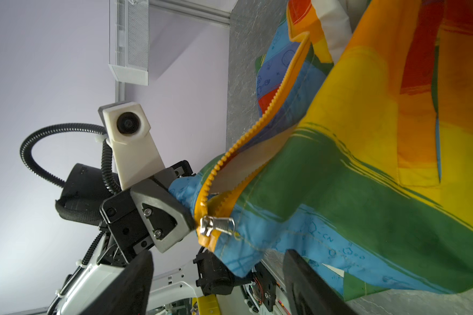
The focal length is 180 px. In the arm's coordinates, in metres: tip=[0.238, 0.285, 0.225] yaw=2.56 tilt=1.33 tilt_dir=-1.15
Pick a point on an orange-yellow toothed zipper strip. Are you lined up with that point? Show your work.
Orange-yellow toothed zipper strip: pixel (268, 116)
Spot straight below the gripper: (268, 252)
Error right in the image ≈ -0.018 m
Error up in the image ≈ 0.079 m
Image right, in the arm's axes = (cos(yaw), sin(yaw)) = (cos(2.56), sin(2.56)) = (-0.836, 0.549)
Image up, in the arm's axes = (-sin(yaw), cos(yaw)) = (-0.549, -0.836)
Move = error right * image right + error up * image up = -0.018 * (-0.836, 0.549) + 0.079 * (-0.549, -0.836) = (-0.028, -0.076) m
Target = tip + move = (0.238, 0.285) + (-0.028, -0.076) = (0.210, 0.209) m
Distance to move = sqrt((-0.028)^2 + (-0.076)^2) = 0.081 m
Lined up (within 0.02 m)? 0.081 >= 0.02, so no
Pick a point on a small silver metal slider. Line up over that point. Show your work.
Small silver metal slider: pixel (210, 225)
Spot straight below the gripper: (268, 252)
Error right in the image ≈ -0.017 m
Error up in the image ≈ 0.011 m
Image right, in the arm's axes = (cos(yaw), sin(yaw)) = (cos(2.56), sin(2.56)) = (-0.836, 0.549)
Image up, in the arm's axes = (-sin(yaw), cos(yaw)) = (-0.549, -0.836)
Move = error right * image right + error up * image up = -0.017 * (-0.836, 0.549) + 0.011 * (-0.549, -0.836) = (0.008, -0.019) m
Target = tip + move = (0.238, 0.285) + (0.008, -0.019) = (0.246, 0.266) m
Distance to move = sqrt(0.008^2 + (-0.019)^2) = 0.021 m
Already lined up (within 0.02 m)? 0.021 >= 0.02, so no
